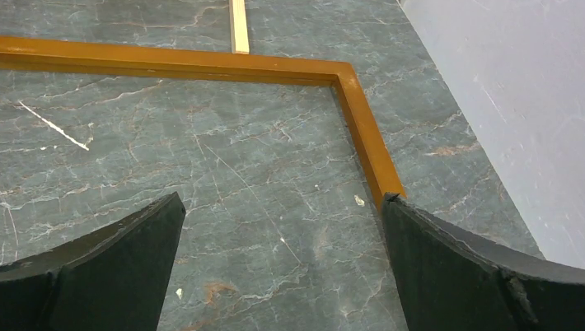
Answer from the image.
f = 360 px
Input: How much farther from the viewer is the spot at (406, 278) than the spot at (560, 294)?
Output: Subtracting the depth of the spot at (560, 294) from that of the spot at (406, 278) gives 6.7 centimetres.
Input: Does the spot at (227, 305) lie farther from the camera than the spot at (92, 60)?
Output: No.
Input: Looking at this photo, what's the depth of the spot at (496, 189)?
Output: The spot at (496, 189) is at a depth of 32.0 centimetres.
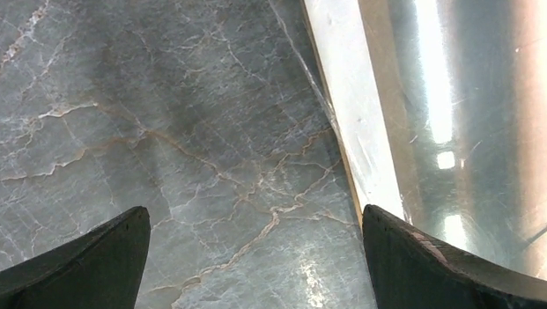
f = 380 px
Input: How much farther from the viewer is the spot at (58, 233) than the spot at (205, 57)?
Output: Subtracting the depth of the spot at (205, 57) from that of the spot at (58, 233) gives 3.3 centimetres.
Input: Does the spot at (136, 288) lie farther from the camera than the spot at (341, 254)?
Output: No.
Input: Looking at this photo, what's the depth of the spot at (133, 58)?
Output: The spot at (133, 58) is at a depth of 13.7 centimetres.
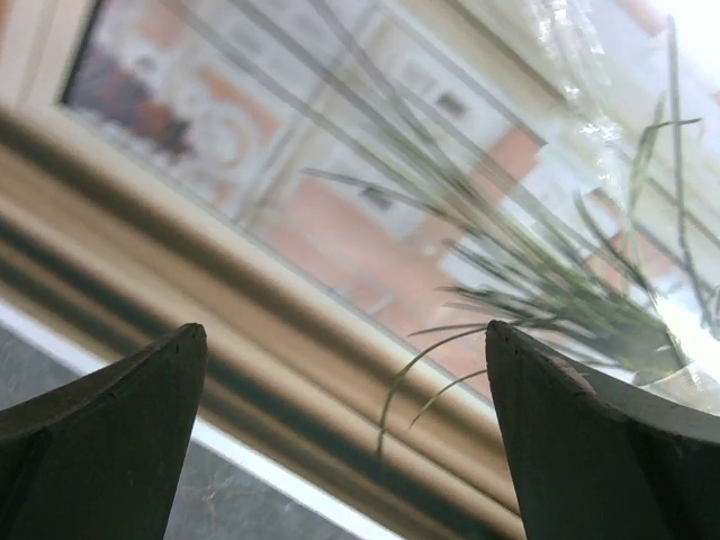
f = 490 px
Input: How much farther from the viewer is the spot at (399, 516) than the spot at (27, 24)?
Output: Subtracting the depth of the spot at (27, 24) from that of the spot at (399, 516) gives 11.2 centimetres.
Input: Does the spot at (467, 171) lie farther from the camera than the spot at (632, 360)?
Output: No.
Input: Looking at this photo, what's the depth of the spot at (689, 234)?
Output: The spot at (689, 234) is at a depth of 17.8 centimetres.
